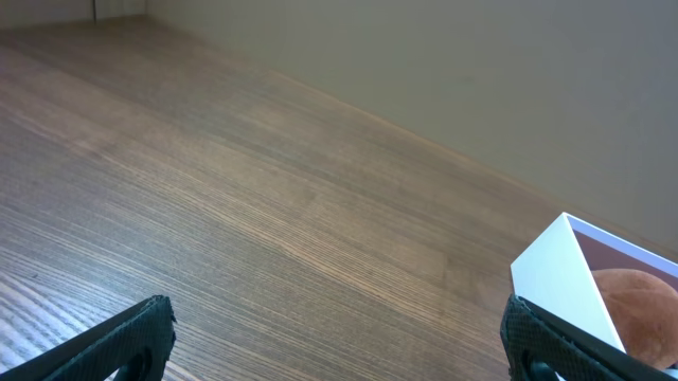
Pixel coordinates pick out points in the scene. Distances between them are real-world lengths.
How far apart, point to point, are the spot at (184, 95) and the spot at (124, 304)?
0.321m
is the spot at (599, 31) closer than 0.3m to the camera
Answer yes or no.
no
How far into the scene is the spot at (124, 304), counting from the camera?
0.237m
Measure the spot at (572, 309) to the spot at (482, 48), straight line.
0.411m
